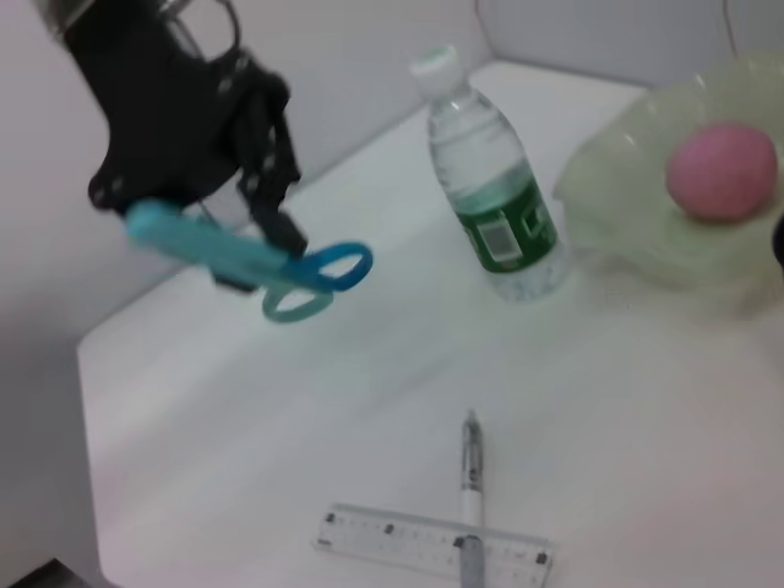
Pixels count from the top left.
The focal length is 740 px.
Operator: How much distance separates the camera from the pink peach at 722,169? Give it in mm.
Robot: 469 mm
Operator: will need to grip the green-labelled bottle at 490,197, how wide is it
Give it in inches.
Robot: 2.3 in
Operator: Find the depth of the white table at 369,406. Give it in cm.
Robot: 52.2 cm
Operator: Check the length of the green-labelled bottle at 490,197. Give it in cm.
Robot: 18.3 cm
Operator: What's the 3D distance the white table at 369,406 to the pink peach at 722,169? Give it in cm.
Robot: 27.8 cm
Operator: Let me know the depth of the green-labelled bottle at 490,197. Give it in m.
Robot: 0.484 m
